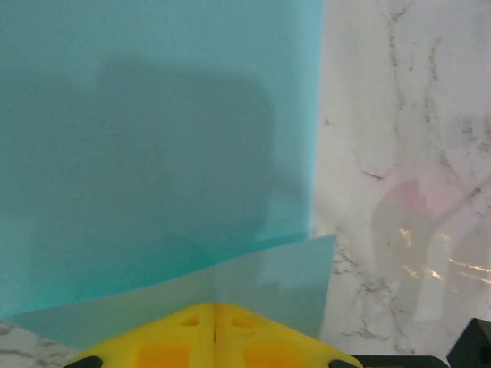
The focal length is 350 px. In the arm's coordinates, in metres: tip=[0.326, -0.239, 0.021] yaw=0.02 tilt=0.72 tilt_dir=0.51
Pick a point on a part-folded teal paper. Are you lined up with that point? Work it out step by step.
Part-folded teal paper: pixel (134, 138)
Where the gripper would land, going straight down: (194, 308)
Offset right in the picture ≈ -0.017 m
Offset up in the picture ≈ 0.049 m
Picture right, in the arm's axes = (cos(yaw), sin(yaw)) = (cos(0.02), sin(0.02)) = (1.000, 0.020)
Picture up, in the arm's axes = (-sin(yaw), cos(yaw)) = (-0.020, 1.000)
Move = offset right × picture right + offset up × picture up = -0.017 × (1.000, 0.020) + 0.049 × (-0.020, 1.000) = (-0.018, 0.049) m
New position = tip + move = (0.326, -0.239) + (-0.018, 0.049) = (0.308, -0.190) m
Length of the move = √((-0.018)² + 0.049²) = 0.052 m
Lined up (within 0.02 m)? 0.052 ≥ 0.02, so no
